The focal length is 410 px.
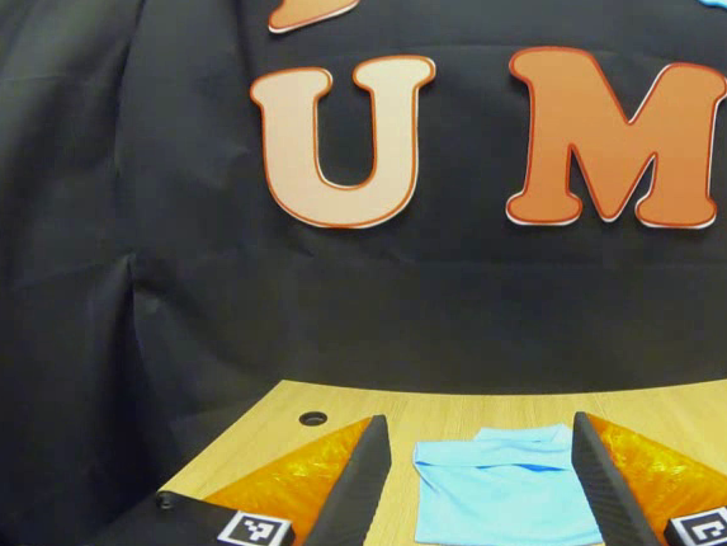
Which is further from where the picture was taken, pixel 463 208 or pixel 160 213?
pixel 160 213

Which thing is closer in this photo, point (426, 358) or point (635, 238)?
point (635, 238)

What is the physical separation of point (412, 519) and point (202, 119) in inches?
33.01

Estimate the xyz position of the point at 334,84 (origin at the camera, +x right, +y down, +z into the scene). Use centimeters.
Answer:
(-6.8, -35.6, 62.4)

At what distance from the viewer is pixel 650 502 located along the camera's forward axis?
0.239 ft

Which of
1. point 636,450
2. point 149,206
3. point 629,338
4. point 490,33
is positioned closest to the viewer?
point 636,450

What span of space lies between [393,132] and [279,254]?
341 millimetres

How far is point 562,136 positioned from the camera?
524 millimetres

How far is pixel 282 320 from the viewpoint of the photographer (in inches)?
33.03

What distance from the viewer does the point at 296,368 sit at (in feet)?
2.911

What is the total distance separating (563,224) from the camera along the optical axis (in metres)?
0.572

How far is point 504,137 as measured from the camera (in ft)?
1.835

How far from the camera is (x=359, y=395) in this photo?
827 millimetres

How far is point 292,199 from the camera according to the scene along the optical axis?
721 millimetres

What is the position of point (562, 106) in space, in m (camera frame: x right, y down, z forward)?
(0.284, -0.289, 0.507)

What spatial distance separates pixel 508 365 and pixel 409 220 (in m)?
0.357

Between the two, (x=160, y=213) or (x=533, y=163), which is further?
(x=160, y=213)

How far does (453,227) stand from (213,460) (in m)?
0.617

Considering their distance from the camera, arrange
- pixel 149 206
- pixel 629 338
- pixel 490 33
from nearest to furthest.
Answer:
1. pixel 490 33
2. pixel 629 338
3. pixel 149 206

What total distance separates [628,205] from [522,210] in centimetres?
17.6

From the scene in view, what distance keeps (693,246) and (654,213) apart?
108 mm

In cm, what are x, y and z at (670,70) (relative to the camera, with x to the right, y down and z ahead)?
(44.8, -36.5, 41.7)

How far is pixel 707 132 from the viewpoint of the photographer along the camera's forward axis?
1.400 feet
